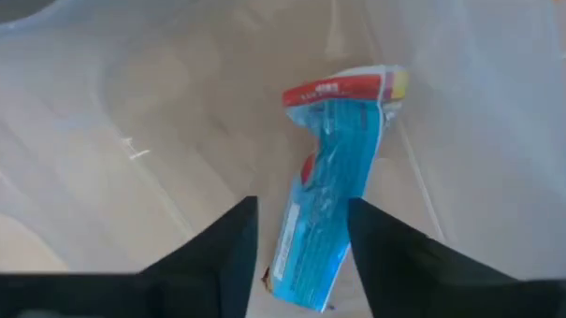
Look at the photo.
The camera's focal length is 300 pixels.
distance from point [237, 186] to point [532, 26]? Measure in cm. About 13.2 centimeters.
Can you tell how far point [237, 186] is from the camera? Measure in cm. About 14.3 centimeters.
ok so point [229, 262] and point [532, 26], which one is further away from the camera in this shot Point [532, 26].
